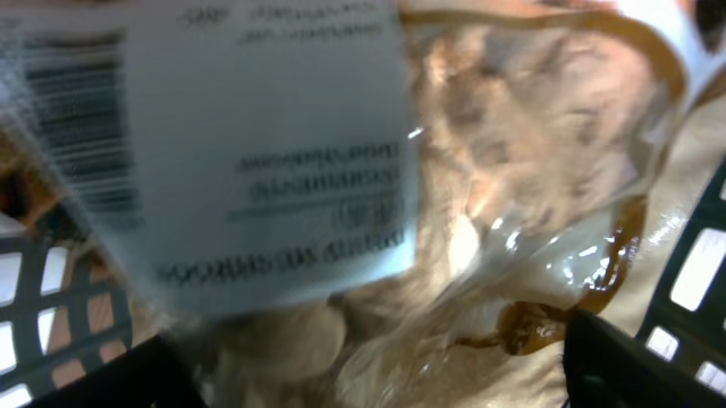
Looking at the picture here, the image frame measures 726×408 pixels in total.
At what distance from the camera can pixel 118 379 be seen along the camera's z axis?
6.4cm
